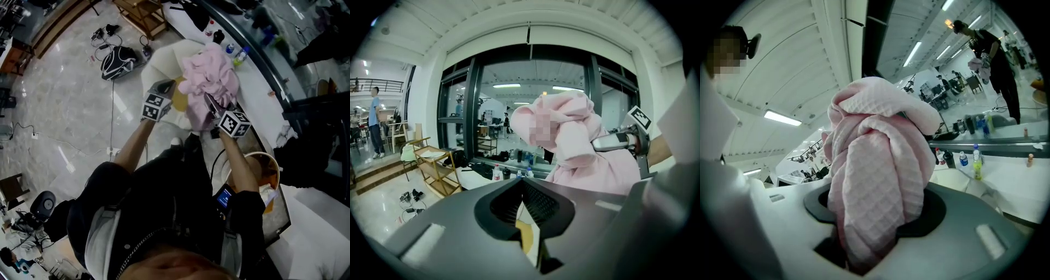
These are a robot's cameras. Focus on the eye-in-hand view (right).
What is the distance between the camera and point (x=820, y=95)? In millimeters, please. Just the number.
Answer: 1979
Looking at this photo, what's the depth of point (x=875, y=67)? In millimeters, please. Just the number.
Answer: 1232
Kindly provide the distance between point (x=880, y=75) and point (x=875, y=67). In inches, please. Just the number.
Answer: 8.4
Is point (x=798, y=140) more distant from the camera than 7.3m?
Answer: No.
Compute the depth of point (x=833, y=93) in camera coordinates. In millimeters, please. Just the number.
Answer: 2285
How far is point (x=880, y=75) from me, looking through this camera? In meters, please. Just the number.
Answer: 1.243
